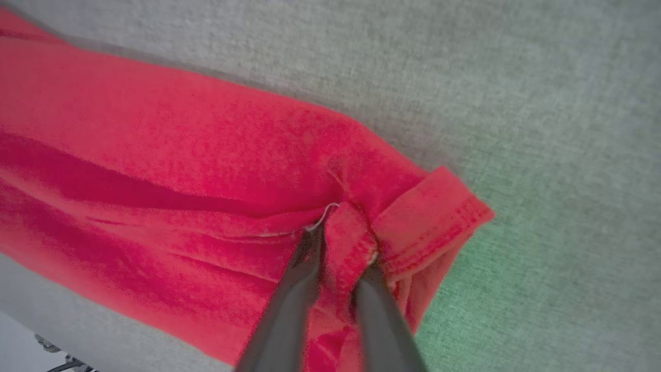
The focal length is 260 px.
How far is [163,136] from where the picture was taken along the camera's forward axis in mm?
96

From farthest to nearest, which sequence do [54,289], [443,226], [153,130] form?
1. [54,289]
2. [153,130]
3. [443,226]

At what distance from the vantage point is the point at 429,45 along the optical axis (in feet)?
0.26

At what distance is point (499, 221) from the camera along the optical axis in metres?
0.09

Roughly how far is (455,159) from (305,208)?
0.05m

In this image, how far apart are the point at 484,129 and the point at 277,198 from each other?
0.07 metres

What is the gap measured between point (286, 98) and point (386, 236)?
0.183 feet

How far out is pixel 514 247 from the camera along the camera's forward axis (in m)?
0.09

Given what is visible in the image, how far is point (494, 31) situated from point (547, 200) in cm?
5.7

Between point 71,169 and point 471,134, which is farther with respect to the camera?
point 71,169

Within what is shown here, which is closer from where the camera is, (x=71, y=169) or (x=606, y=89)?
(x=606, y=89)

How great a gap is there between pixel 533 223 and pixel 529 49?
56 millimetres

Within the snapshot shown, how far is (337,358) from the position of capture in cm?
9.9

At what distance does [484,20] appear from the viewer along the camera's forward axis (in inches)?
3.00

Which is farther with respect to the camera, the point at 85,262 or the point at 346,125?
the point at 85,262

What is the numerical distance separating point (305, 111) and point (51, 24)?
0.12 m

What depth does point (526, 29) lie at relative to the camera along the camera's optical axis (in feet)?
0.24

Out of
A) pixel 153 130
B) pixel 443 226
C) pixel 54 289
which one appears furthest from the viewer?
pixel 54 289

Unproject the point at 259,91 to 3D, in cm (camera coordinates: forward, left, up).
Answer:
(8.6, 2.4, 3.2)

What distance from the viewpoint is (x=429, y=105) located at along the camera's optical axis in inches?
3.26

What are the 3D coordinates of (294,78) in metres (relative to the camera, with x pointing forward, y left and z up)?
(0.088, 0.012, 0.038)

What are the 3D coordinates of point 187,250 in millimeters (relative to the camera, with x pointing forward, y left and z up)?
(104, 58, -27)

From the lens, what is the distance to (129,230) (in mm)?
109
